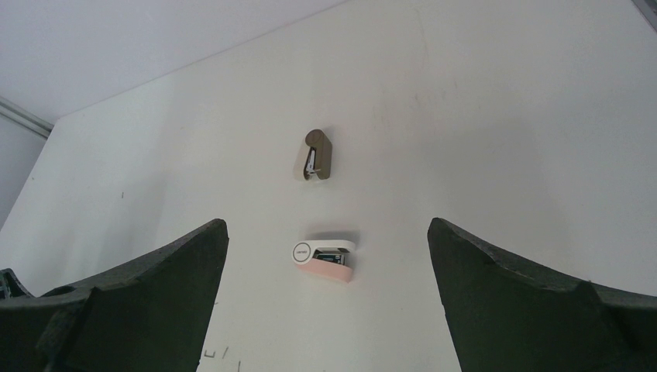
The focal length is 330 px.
hand lateral shift for the stapler at pixel [316, 155] (mm; use signs: + is left): 15
forward distance from the gripper tips along the approach axis to the stapler at pixel [316, 155] (mm): 201
